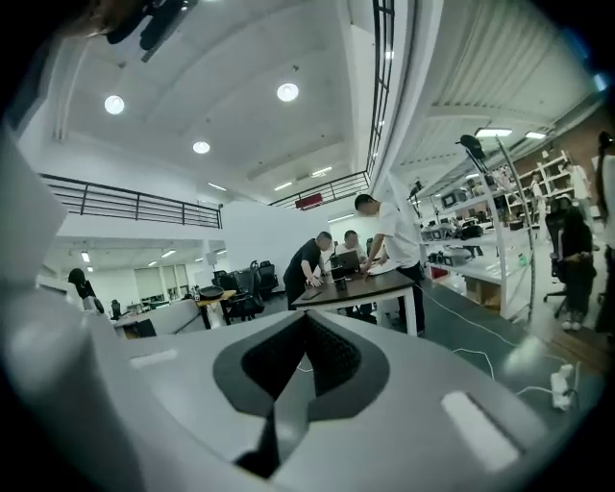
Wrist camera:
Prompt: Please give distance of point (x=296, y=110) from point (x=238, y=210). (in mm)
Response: That's roughly 4047 millimeters.

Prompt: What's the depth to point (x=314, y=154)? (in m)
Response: Close to 6.532 meters.

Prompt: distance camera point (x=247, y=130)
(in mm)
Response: 4251 millimeters or so.

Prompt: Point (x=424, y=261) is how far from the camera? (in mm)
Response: Estimated at 2352 millimeters.

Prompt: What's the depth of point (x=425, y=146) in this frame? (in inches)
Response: Roughly 88.8 inches.

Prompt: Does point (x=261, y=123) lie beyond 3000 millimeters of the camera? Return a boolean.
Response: True

